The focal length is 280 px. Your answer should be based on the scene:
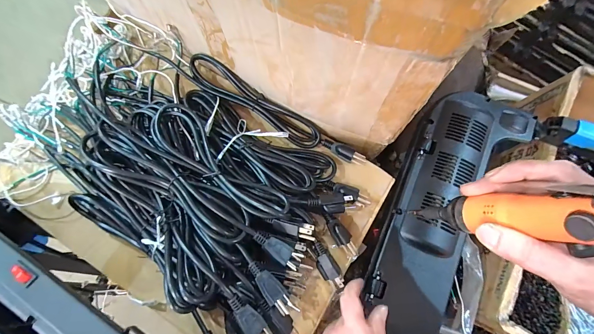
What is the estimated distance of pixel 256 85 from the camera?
1.344 feet

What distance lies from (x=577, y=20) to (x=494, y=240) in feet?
4.704

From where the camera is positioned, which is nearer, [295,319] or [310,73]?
[310,73]

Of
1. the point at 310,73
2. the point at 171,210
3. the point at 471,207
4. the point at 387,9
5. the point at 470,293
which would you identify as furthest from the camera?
the point at 470,293

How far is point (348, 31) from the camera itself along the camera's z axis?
0.752ft

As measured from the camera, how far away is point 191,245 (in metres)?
0.326

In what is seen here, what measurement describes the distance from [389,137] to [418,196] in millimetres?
113

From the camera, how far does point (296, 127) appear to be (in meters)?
0.427

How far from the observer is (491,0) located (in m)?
0.170

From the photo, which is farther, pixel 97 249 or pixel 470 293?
pixel 470 293

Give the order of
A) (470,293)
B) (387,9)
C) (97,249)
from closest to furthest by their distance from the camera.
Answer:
(387,9) < (97,249) < (470,293)

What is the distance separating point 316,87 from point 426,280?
31.9 centimetres

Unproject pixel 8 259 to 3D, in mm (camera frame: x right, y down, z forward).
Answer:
(-309, 99, 295)

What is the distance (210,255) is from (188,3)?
29.4 centimetres

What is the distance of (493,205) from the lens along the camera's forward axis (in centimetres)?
25.0

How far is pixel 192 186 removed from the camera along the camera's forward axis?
340 mm

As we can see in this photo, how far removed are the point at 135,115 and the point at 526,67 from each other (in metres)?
1.734

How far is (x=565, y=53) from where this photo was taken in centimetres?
122.9

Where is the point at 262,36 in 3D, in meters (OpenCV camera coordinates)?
(-0.036, -0.138, 0.290)

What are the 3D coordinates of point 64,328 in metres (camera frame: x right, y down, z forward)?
(-0.234, 0.162, 0.278)

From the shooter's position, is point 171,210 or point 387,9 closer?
point 387,9

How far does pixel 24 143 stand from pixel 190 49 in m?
0.294

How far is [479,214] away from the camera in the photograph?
0.850 feet
